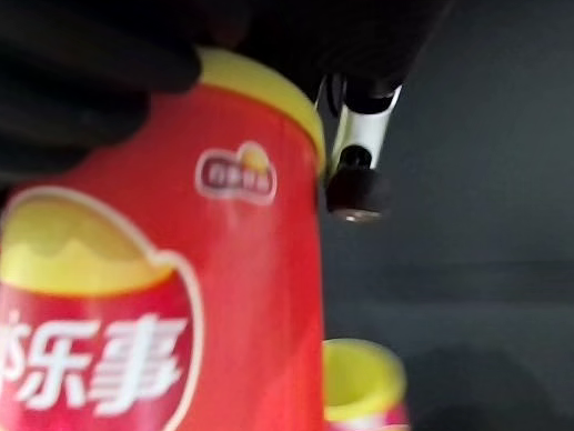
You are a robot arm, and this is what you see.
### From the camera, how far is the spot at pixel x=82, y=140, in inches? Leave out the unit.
2.1

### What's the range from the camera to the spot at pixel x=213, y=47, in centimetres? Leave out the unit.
6.5

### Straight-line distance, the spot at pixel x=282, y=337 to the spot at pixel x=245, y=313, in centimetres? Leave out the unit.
0.9

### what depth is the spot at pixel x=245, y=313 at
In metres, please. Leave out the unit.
0.062

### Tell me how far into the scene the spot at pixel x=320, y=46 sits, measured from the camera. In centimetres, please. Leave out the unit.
7.2

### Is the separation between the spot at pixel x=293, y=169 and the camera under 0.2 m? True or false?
True.

